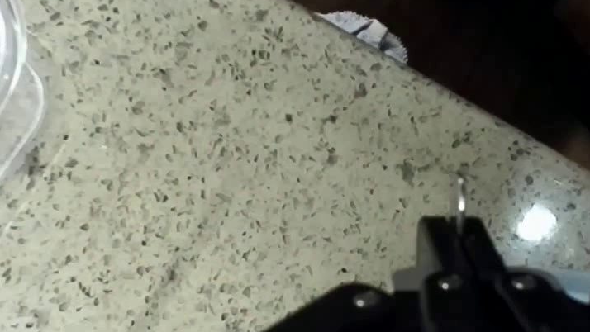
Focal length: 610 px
The point at (486, 168) sits 27 cm from the camera.
The point at (302, 178) lies at a distance from the point at (228, 243) of about 4 cm.
The estimated distance from the point at (511, 161) to the point at (421, 142) is 4 cm.
Between the point at (421, 142) and the point at (463, 64), the one that lies farther from the camera is the point at (463, 64).
distance from the point at (529, 199) to the point at (463, 64) is roughly 97 cm
The point at (302, 178) lies at roughly 26 cm from the camera.
